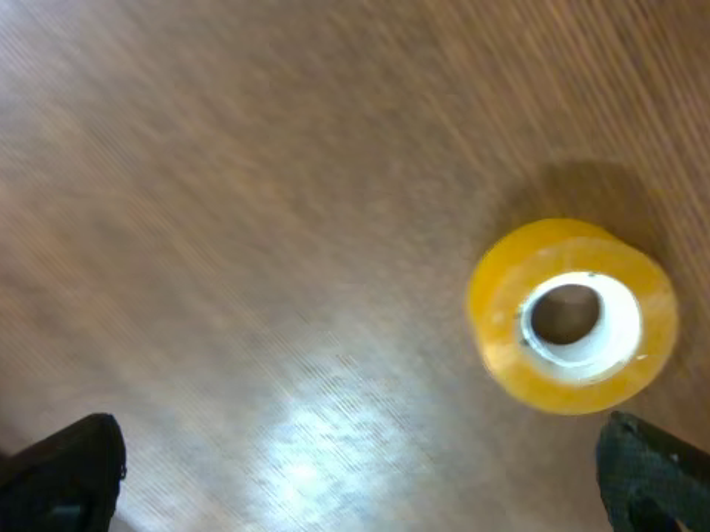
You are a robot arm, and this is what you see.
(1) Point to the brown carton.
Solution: not visible
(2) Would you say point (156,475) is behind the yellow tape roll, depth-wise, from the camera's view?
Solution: yep
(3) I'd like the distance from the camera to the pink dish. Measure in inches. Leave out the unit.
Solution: no pink dish in this image
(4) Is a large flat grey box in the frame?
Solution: nope
